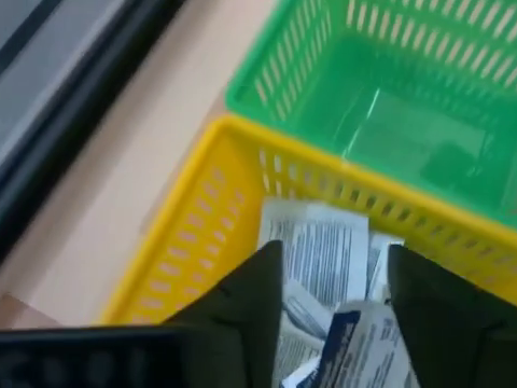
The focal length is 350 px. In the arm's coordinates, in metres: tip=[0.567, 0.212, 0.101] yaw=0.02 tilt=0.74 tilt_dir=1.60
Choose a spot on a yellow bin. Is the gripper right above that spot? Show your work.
Yellow bin: at (321, 253)
Going straight down, the gripper lands at: (333, 279)
Offset right in the image ~ -0.005 m
Offset up in the image ~ 0.011 m
Image right, in the arm's axes = (cos(yaw), sin(yaw)) = (cos(0.02), sin(0.02)) = (1.000, 0.020)
Image up, in the arm's axes = (-sin(yaw), cos(yaw)) = (-0.020, 1.000)
Move = offset right * image right + offset up * image up = -0.005 * (1.000, 0.020) + 0.011 * (-0.020, 1.000) = (-0.005, 0.011) m
Goal = tip + move = (0.567, 0.212) + (-0.005, 0.011) = (0.562, 0.223) m
Length of the move = sqrt((-0.005)**2 + 0.011**2) = 0.012 m
Lined up (within 0.02 m)? 0.012 < 0.02, so yes
